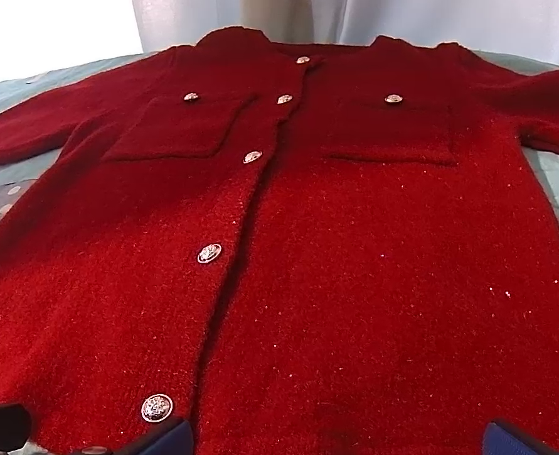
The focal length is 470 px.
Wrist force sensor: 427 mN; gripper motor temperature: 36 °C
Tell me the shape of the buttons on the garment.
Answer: The buttons are round.
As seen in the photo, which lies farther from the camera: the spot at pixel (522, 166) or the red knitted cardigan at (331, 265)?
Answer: the spot at pixel (522, 166)
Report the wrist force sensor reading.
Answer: 427 mN
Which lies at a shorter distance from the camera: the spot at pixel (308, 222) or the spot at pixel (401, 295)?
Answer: the spot at pixel (401, 295)
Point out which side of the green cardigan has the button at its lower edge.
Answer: The cardigan is red, not green, and the lowest clearly visible button is on the left side of the picture.
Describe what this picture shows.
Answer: A red knitted garment with shiny metallic buttons and two chest pockets is laid out flat on a light-coloured surface, with pale fabric hanging behind it.
